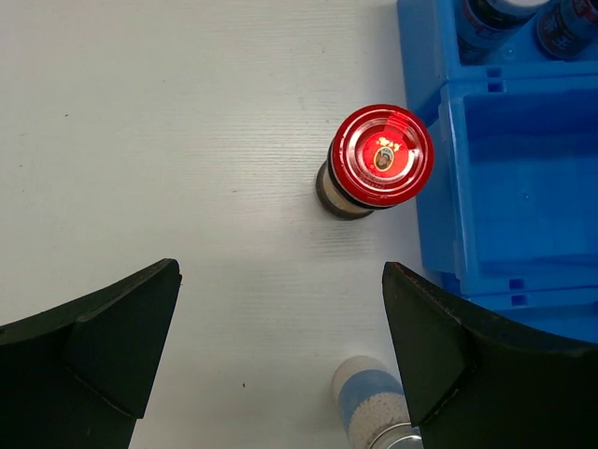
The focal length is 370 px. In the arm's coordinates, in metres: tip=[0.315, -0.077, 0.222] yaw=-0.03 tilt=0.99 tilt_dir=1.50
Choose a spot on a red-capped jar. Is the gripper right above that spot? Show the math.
Red-capped jar: at (378, 164)
Where the gripper would land: (275, 266)
Gap right in the image ≈ 0.064 m
Gap up in the image ≈ 0.065 m
Image right, in the arm's axes = (cos(yaw), sin(yaw)) = (cos(-0.03), sin(-0.03)) = (1.000, -0.030)
Image up, in the arm's axes = (-sin(yaw), cos(yaw)) = (0.030, 1.000)
Move = gap right · image right + gap up · image up = 0.064 · (1.000, -0.030) + 0.065 · (0.030, 1.000) = (0.066, 0.063) m
Goal = tip + move = (0.315, -0.077) + (0.066, 0.063) = (0.381, -0.014) m
Distance to move = √(0.066² + 0.063²) = 0.091 m
Lined up (within 0.02 m)? 0.091 ≥ 0.02, so no
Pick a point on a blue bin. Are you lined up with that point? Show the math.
Blue bin: at (433, 65)
Where the gripper would land: (275, 266)
Gap right in the image ≈ 0.123 m
Gap up in the image ≈ 0.159 m
Image right, in the arm's axes = (cos(yaw), sin(yaw)) = (cos(-0.03), sin(-0.03)) = (1.000, -0.030)
Image up, in the arm's axes = (-sin(yaw), cos(yaw)) = (0.030, 1.000)
Move = gap right · image right + gap up · image up = 0.123 · (1.000, -0.030) + 0.159 · (0.030, 1.000) = (0.128, 0.155) m
Goal = tip + move = (0.315, -0.077) + (0.128, 0.155) = (0.443, 0.078) m
Distance to move = √(0.128² + 0.155²) = 0.201 m
Lined up (within 0.02 m)? 0.201 ≥ 0.02, so no
